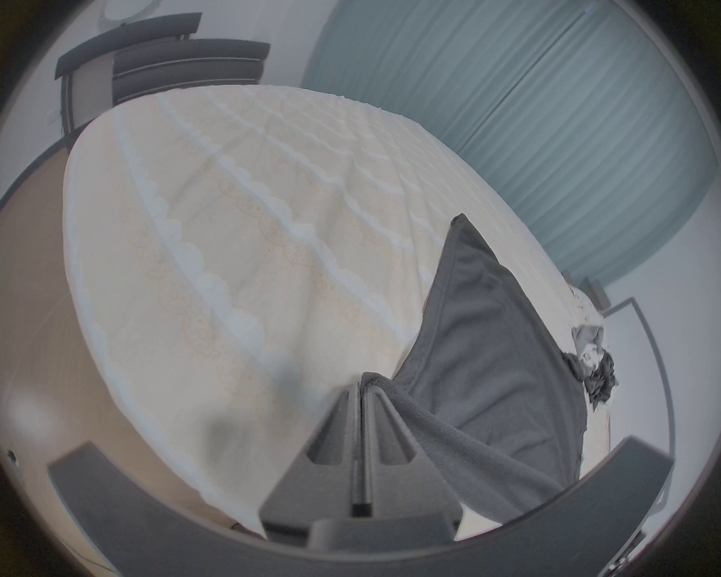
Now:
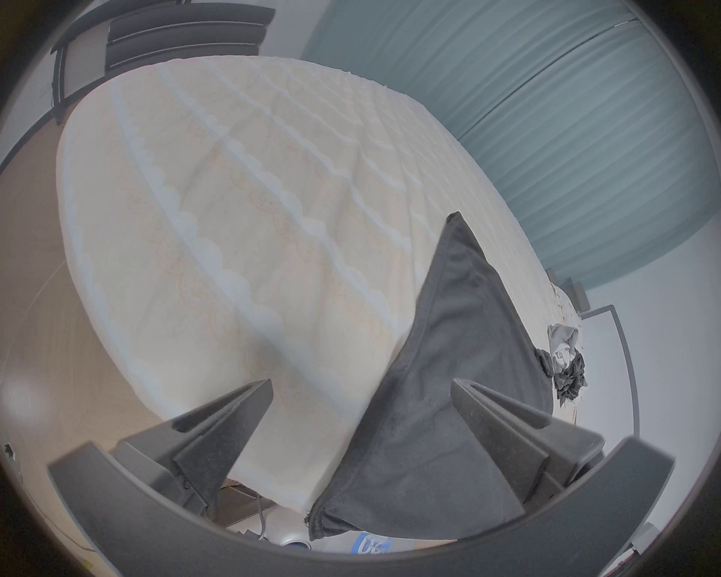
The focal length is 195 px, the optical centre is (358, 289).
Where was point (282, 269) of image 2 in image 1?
[266, 271]
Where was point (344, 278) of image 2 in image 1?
[336, 281]
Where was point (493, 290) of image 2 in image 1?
[510, 292]
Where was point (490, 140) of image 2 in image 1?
[488, 148]
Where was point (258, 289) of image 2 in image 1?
[238, 292]
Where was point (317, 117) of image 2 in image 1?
[309, 134]
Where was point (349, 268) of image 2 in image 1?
[343, 270]
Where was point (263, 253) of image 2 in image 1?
[246, 256]
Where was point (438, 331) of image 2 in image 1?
[452, 337]
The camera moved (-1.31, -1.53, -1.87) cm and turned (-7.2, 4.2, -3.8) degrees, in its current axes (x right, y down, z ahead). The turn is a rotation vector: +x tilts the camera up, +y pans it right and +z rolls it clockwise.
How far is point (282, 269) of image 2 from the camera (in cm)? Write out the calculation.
Match in image 1: (266, 271)
Lens distortion: small
With the camera's turn undone = (266, 271) rotated by (7.2, -4.2, 3.8) degrees = (248, 238)
Shift in x = 248 - 282 = -34 px
Pixels from centre = 248 - 358 = -110 px
Depth = (focal length × move right - pixels from centre × move ahead) / shift = (195 × (-1.31) - (-110) × (-1.87)) / (-34) = (-255.45 - 205.7) / (-34) = -461.15 / (-34) = 13.6 cm
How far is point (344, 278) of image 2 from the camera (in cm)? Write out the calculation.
Match in image 1: (336, 281)
Lens distortion: small
With the camera's turn undone = (336, 281) rotated by (7.2, -4.2, 3.8) degrees = (322, 254)
Shift in y = 254 - 278 = -24 px
Pixels from centre = 254 - 289 = -35 px
Depth = (focal length × move down - pixels from centre × move ahead) / shift = (195 × (-1.53) - (-35) × (-1.87)) / (-24) = (-298.35 - 65.45) / (-24) = -363.8 / (-24) = 15.2 cm
